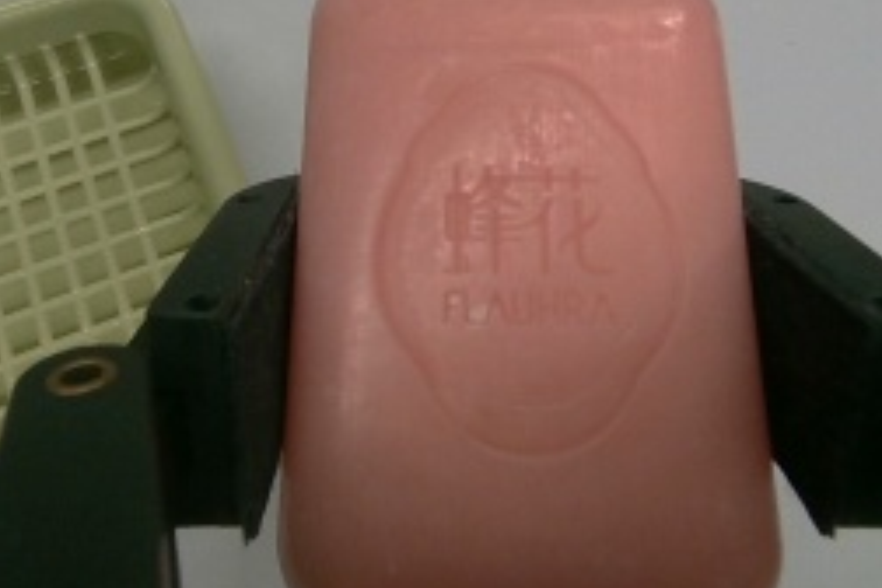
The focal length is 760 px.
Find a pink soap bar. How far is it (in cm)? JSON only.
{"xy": [526, 460], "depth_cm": 7.1}
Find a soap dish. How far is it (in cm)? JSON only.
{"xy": [22, 159], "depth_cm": 18.3}
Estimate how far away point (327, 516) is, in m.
0.072
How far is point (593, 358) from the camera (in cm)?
7.3
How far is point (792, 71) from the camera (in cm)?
22.9
